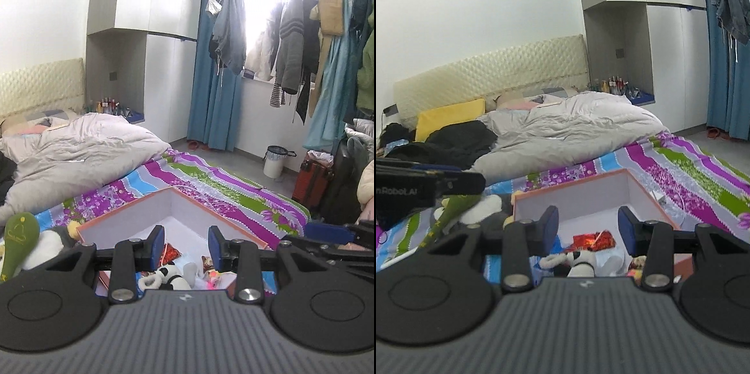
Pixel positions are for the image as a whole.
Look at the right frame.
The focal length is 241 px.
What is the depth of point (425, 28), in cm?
156.9
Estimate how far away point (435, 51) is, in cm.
168.9
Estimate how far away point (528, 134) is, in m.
1.10
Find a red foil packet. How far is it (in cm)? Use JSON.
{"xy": [593, 240], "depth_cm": 55.2}
